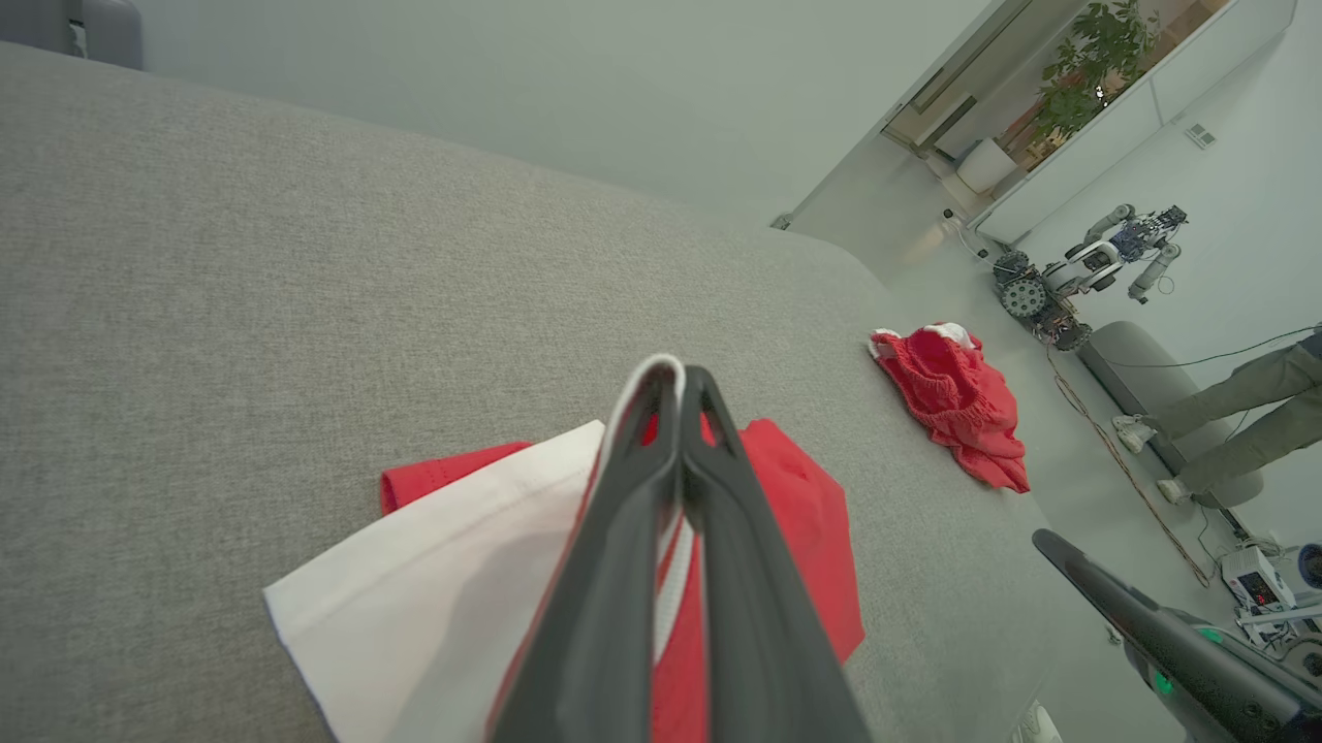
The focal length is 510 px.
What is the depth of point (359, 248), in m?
0.225
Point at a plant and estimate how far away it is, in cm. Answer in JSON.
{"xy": [1103, 53], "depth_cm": 298.8}
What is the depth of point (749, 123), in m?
0.722
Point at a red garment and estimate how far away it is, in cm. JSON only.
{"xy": [956, 393], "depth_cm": 40.4}
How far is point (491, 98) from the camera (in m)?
0.575
